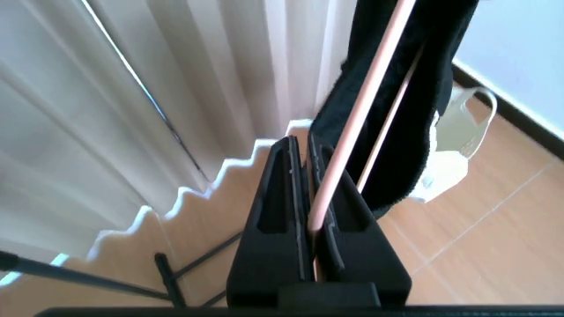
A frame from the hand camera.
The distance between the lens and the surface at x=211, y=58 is 33.3 inches.
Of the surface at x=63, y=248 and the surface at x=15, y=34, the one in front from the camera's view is the surface at x=15, y=34.
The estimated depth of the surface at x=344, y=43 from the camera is 42.6 inches.
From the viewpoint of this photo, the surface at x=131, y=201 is 45.8 inches away.
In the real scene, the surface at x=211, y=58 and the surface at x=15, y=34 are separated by 17.0 inches, point to point.
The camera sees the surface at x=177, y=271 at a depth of 46.2 inches.
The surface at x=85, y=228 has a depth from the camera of 44.5 inches.
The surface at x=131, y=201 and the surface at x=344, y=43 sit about 41.2 inches from each other.
